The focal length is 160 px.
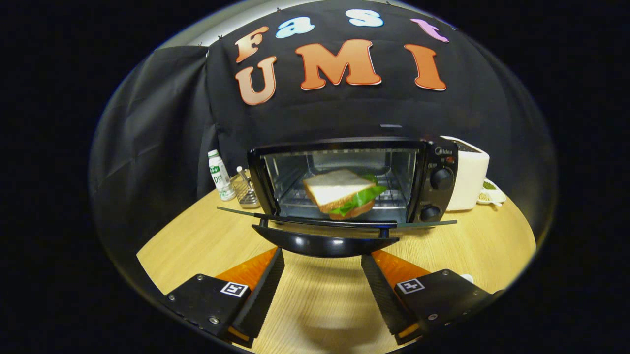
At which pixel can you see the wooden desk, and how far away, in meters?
[197, 246], 0.275 meters

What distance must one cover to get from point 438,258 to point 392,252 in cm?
9.1

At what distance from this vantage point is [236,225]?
0.334 metres

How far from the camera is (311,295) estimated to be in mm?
179

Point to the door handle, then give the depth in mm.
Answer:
(324, 243), 111 mm

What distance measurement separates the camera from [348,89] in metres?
0.523

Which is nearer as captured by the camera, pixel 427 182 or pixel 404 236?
pixel 427 182

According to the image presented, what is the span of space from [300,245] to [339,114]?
61.0cm

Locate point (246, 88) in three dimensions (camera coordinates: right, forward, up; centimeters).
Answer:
(-37.6, 61.4, 55.6)

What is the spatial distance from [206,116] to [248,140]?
1.165 feet

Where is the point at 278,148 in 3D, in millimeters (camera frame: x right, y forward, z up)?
(-62, 227, 60)

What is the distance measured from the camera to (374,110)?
0.540 meters

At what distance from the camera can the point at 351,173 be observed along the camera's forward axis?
28.1 centimetres

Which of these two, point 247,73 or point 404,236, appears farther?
point 247,73

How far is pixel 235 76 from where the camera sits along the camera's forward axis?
0.579 meters

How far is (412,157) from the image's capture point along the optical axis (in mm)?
205

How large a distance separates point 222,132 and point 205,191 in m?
0.419

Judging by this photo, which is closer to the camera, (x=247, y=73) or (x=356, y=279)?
(x=356, y=279)

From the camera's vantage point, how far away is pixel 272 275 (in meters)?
0.100

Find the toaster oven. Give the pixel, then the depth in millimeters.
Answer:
(436, 154), 167 millimeters
